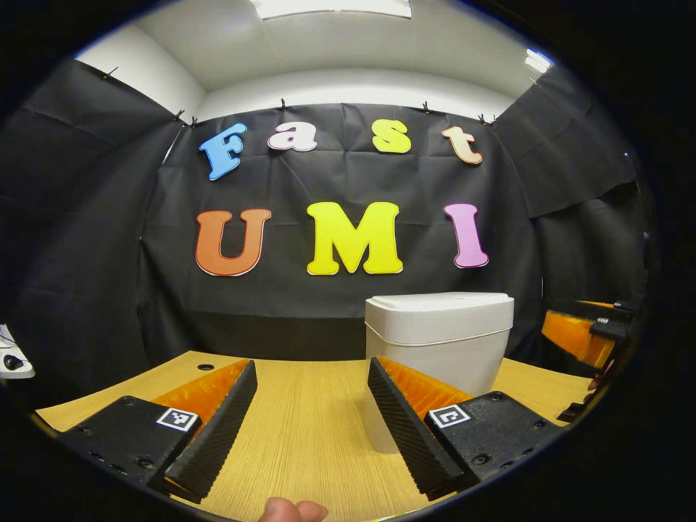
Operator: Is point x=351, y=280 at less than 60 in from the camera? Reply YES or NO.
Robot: YES
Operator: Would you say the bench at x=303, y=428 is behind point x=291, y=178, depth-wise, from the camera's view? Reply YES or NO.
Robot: NO
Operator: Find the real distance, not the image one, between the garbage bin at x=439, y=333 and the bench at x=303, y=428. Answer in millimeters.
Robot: Estimated: 321 mm.
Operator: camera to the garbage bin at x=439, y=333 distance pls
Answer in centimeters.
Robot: Somewhere near 22.6 cm.
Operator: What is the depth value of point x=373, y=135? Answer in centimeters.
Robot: About 89.0 cm from the camera.
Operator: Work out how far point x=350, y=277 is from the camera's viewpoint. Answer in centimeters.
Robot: It's about 78.7 cm away.
